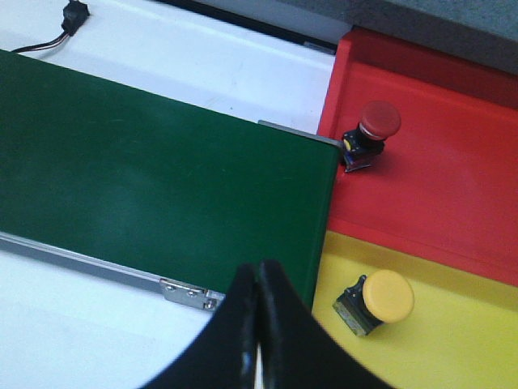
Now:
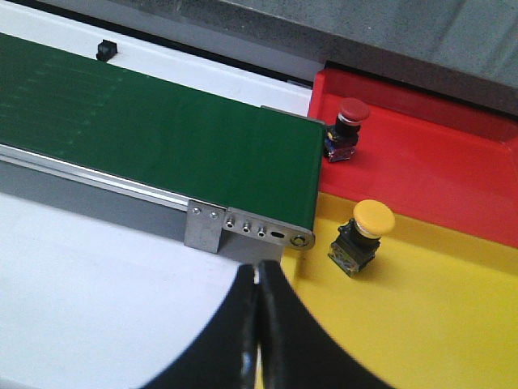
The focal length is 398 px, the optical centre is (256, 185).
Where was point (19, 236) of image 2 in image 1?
out of view
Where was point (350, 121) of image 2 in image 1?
[373, 135]
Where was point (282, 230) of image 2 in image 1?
hidden
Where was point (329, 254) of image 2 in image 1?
[335, 306]
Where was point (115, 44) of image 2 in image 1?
[85, 5]
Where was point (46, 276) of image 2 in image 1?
[13, 348]
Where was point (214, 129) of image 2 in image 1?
[196, 165]
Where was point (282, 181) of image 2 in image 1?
[278, 243]
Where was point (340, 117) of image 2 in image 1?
[361, 127]
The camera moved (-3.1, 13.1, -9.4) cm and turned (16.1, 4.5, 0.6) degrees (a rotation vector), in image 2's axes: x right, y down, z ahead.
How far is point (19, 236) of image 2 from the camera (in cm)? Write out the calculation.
Same point in image 1: out of view, so can't triangulate
Depth by eye ≈ 36.5 cm
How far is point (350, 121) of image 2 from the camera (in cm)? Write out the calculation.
Same point in image 1: (373, 135)
Lens distortion: small
With the camera's turn undone = (373, 135) rotated by (-16.1, -4.5, -0.6) degrees = (340, 246)
Disparity in y = 246 − 121 = 125 px
Pixels from centre = 246 − 185 = 61 px
Depth = (focal length × move down − pixels from centre × move ahead) ÷ disparity = (398 × 13.1 − 61 × (-9.4)) ÷ 125 = (5213.8 − (-573.4)) ÷ 125 = 5787.2 ÷ 125 = 46.3 cm
